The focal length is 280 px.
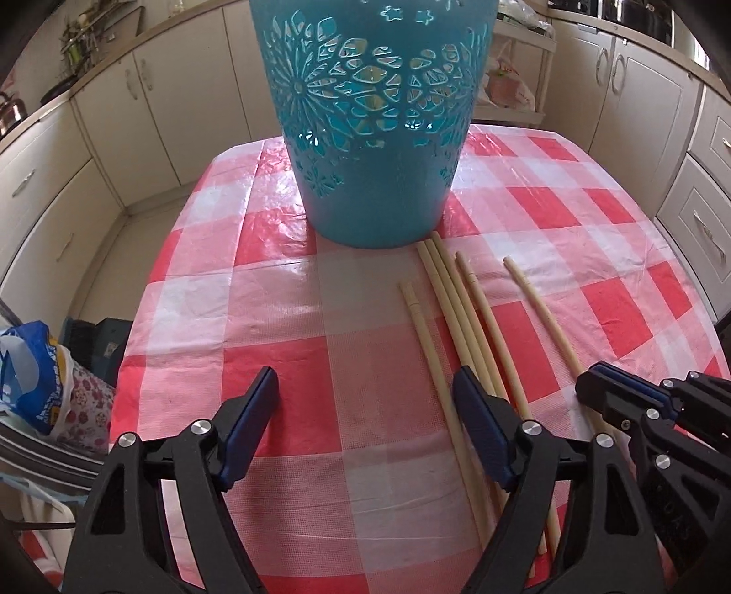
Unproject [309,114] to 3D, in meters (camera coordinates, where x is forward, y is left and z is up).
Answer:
(0.104, 0.024, 0.080)

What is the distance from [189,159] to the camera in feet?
2.834

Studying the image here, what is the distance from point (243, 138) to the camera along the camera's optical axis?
854 mm

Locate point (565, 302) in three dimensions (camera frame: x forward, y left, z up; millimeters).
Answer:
(142, -125, -4)

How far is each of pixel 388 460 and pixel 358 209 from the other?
0.123 meters

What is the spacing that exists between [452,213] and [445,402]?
0.442ft

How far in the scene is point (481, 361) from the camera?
12.2 centimetres

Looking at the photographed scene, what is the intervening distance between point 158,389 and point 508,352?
18.3 cm

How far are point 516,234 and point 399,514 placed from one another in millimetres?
186

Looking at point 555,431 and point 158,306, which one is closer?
point 555,431

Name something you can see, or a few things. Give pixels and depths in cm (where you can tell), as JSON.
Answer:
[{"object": "teal cut-out basket", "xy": [375, 136], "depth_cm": 10.6}, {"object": "blue bag", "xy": [36, 374]}]

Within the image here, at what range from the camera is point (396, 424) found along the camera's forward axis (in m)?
0.111

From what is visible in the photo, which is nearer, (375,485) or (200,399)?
(375,485)

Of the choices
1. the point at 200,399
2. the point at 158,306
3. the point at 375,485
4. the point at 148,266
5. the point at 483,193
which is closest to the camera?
the point at 375,485

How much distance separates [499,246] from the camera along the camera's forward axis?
170 millimetres

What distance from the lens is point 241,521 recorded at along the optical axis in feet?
0.269

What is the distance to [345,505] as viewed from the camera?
9.0 centimetres

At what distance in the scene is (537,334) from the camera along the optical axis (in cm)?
13.2
